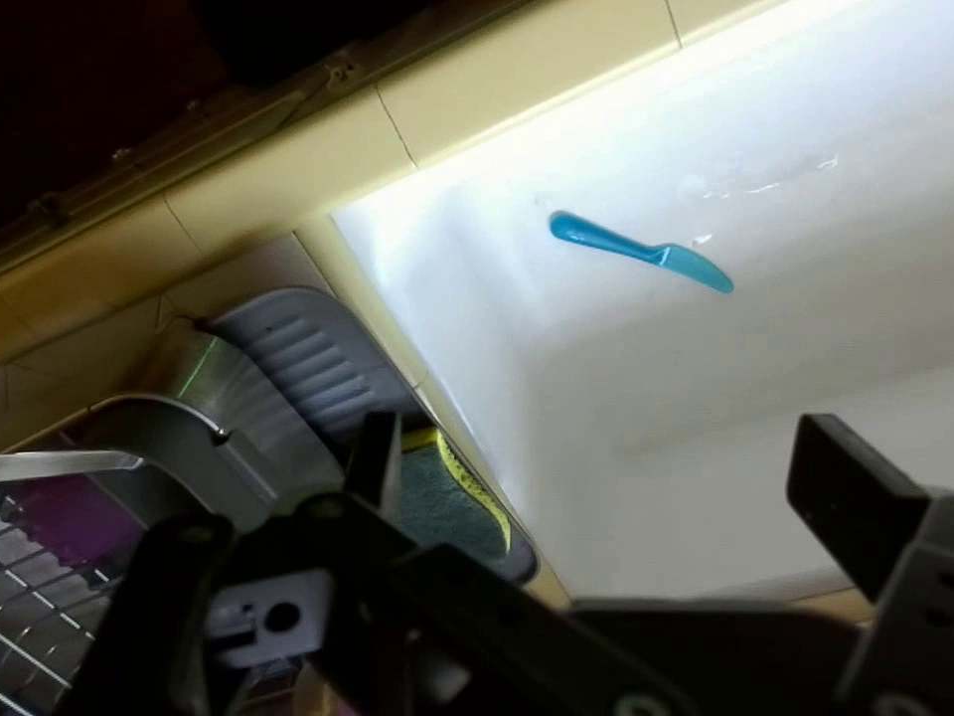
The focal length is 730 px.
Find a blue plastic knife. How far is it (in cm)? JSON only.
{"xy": [643, 252], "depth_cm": 63.2}
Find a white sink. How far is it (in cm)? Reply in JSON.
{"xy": [807, 369], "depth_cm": 68.7}
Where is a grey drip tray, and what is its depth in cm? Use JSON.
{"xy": [300, 362], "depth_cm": 46.4}
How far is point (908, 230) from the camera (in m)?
0.604
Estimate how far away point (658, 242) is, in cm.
62.8
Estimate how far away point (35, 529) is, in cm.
46.4
